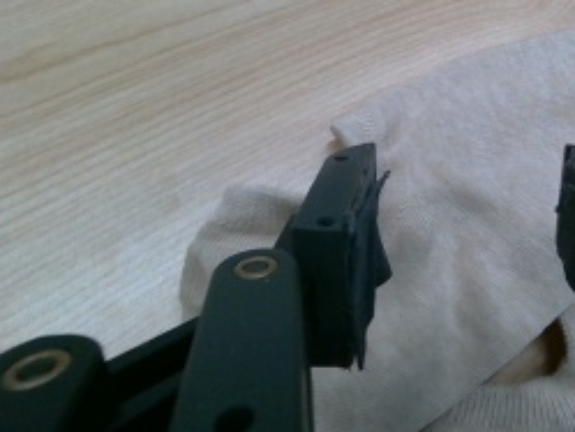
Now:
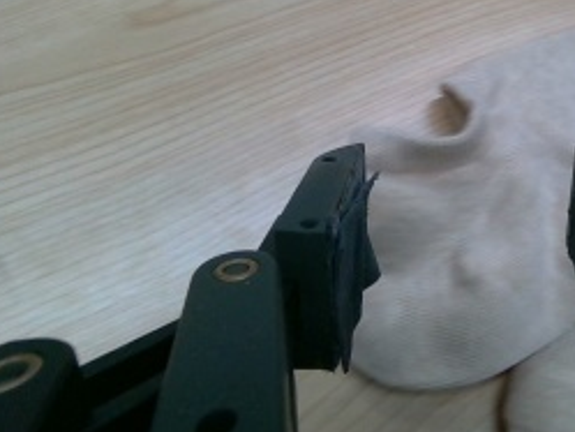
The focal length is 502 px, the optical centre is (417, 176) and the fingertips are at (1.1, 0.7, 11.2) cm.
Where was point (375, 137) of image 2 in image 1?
[248, 197]
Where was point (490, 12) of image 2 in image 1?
[394, 39]
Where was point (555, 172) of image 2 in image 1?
[455, 217]
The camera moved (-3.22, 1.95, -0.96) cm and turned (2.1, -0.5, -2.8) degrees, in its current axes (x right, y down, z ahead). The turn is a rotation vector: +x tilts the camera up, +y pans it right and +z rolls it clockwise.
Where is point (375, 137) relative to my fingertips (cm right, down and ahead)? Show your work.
In image 1: (248, 197)
Lens distortion: small
Corrected for the turn = (248, 197) rotated by (-2.1, 0.5, 2.8) degrees = (251, 207)
Shift in x = 251 - 375 = -124 px
Pixels from centre = 251 - 417 = -166 px
Depth = (focal length * move right - pixels from centre * move ahead) / shift = (502 * (-3.22) - (-166) * (-0.96)) / (-124) = (-1616.44 - 159.36) / (-124) = -1775.8 / (-124) = 14.3 cm
Right of the camera = (x - centre x) * depth / focal length = (375 - 417) * 14.3 / 502 = -1.2 cm
Down from the camera = (y - centre y) * depth / focal length = (137 - 176) * 14.3 / 502 = -1.1 cm
From the fingertips = (right, down, depth) - fingertips = (-1.2, -1.1, 14.3) - (1.1, 0.7, 11.2) = (-2.3, -1.8, 3.1) cm
Would the fingertips close on that exact spot? no
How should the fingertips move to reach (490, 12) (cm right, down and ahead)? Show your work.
In image 1: (394, 39)
Lens distortion: small
Corrected for the turn = (394, 39) rotated by (-2.1, 0.5, 2.8) degrees = (405, 58)
Shift in x = 405 - 490 = -85 px
Pixels from centre = 405 - 417 = -12 px
Depth = (focal length * move right - pixels from centre * move ahead) / shift = (502 * (-3.22) - (-12) * (-0.96)) / (-85) = (-1616.44 - 11.52) / (-85) = -1627.96 / (-85) = 19.2 cm
Right of the camera = (x - centre x) * depth / focal length = (490 - 417) * 19.2 / 502 = 2.8 cm
Down from the camera = (y - centre y) * depth / focal length = (12 - 176) * 19.2 / 502 = -6.3 cm
From the fingertips = (right, down, depth) - fingertips = (2.8, -6.3, 19.2) - (1.1, 0.7, 11.2) = (1.7, -7.0, 8.0) cm
Would the fingertips close on that exact spot? no
